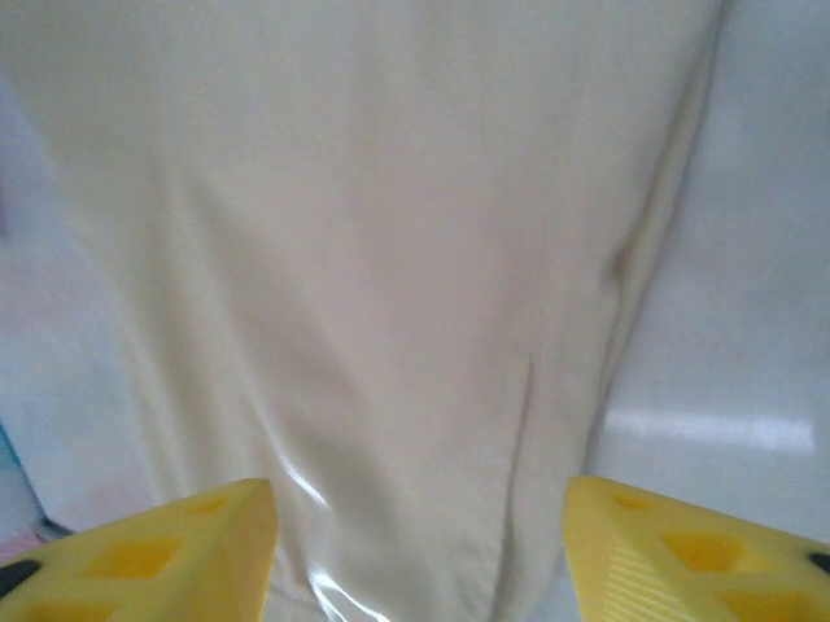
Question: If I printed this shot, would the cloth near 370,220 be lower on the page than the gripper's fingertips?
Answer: no

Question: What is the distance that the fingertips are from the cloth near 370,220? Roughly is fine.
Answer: about 13 centimetres

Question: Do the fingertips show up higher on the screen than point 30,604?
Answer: yes

